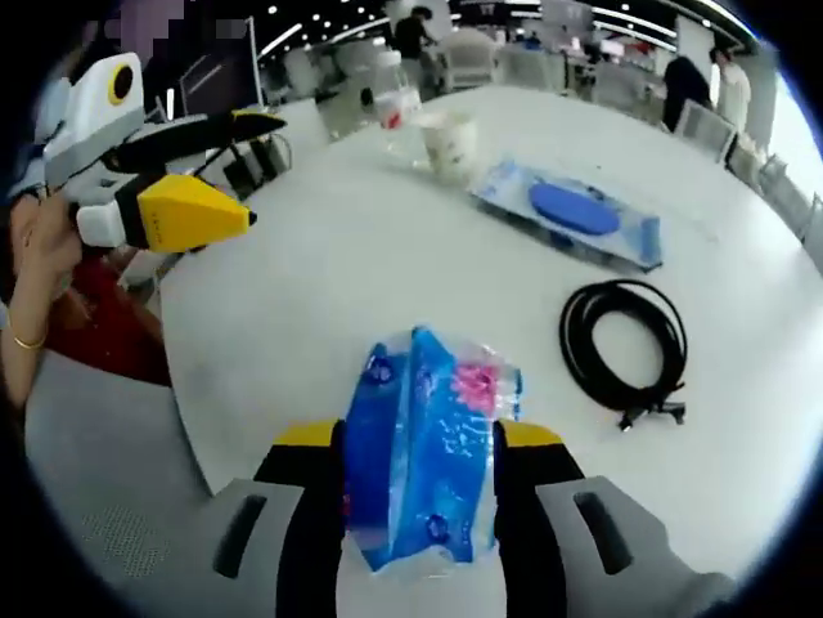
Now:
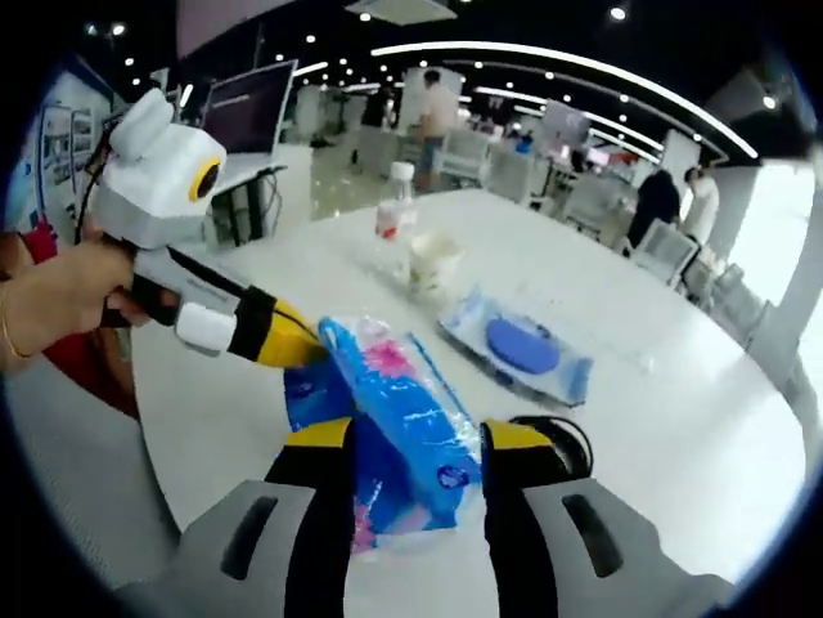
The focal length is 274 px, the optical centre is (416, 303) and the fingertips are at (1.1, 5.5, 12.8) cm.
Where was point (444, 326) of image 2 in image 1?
[478, 195]
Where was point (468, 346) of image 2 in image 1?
[511, 212]
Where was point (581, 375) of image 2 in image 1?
[651, 235]
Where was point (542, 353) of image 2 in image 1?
[599, 214]
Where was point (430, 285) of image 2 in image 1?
[451, 158]
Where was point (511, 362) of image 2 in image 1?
[566, 224]
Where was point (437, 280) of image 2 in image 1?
[458, 150]
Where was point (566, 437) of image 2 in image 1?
[647, 307]
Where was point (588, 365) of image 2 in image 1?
[655, 224]
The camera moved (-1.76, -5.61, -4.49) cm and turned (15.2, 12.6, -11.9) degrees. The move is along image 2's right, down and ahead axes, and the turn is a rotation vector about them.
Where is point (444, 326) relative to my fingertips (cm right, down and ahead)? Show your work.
Same point in image 1: (478, 195)
Lens distortion: too large to triangulate
Depth ≈ 33.3 cm
Right of the camera = (x - centre x) · depth / focal length = (444 - 416) · 33.3 / 274 = 3.4 cm
Down from the camera = (y - centre y) · depth / focal length = (326 - 303) · 33.3 / 274 = 2.8 cm
Offset = (right, down, depth) - fingertips = (3.4, 2.8, 33.3) - (1.1, 5.5, 12.8) = (2.3, -2.7, 20.5) cm
If I closed now, would that point be between the fingertips? no
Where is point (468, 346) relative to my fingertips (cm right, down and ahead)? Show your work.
Same point in image 1: (511, 212)
Lens distortion: too large to triangulate
Depth ≈ 31.6 cm
Right of the camera ≈ 6.2 cm
Down from the camera ≈ 5.1 cm
Offset = (right, down, depth) - fingertips = (6.2, 5.1, 31.6) - (1.1, 5.5, 12.8) = (5.1, -0.4, 18.8) cm
If I closed now, would that point be between the fingertips? no
